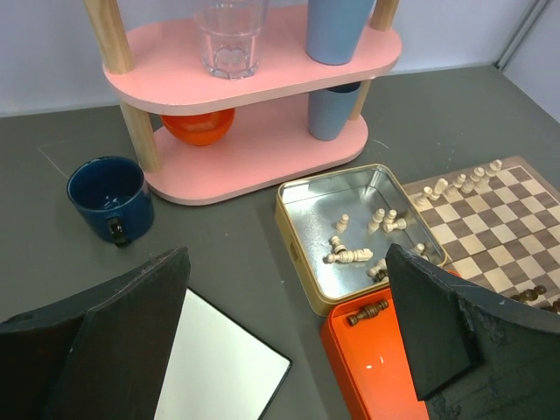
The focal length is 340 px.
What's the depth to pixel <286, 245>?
approximately 485mm
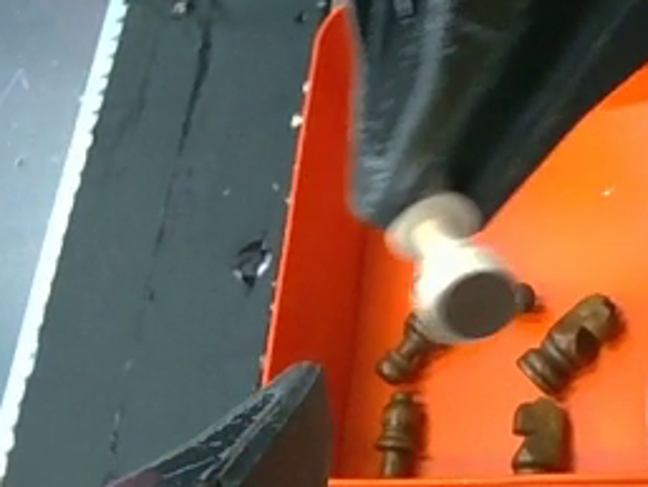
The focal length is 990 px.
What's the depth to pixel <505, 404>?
approximately 336mm
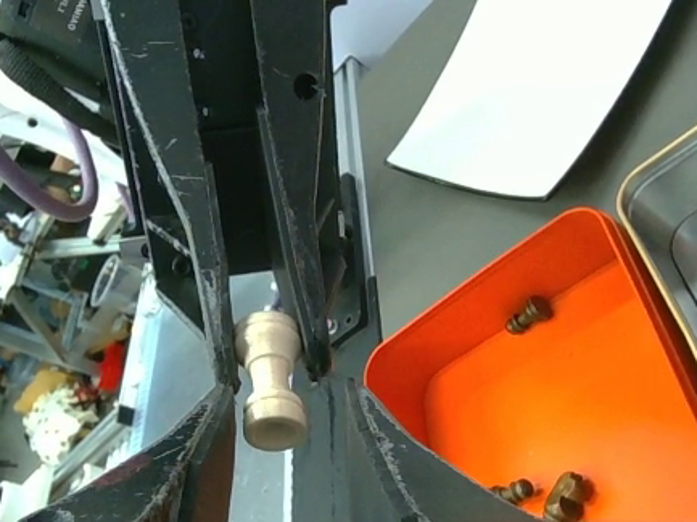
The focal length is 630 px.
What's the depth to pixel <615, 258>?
approximately 372mm
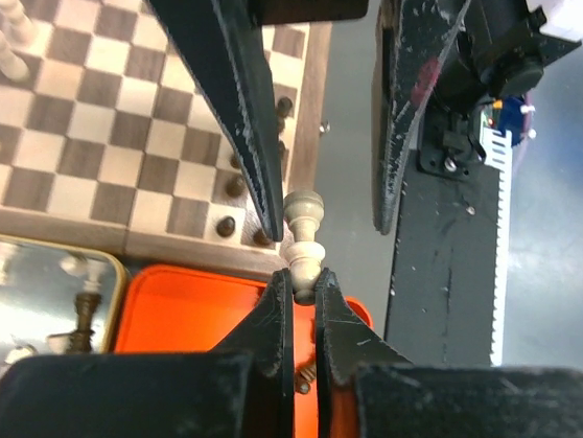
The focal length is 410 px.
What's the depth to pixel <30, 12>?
approximately 337mm
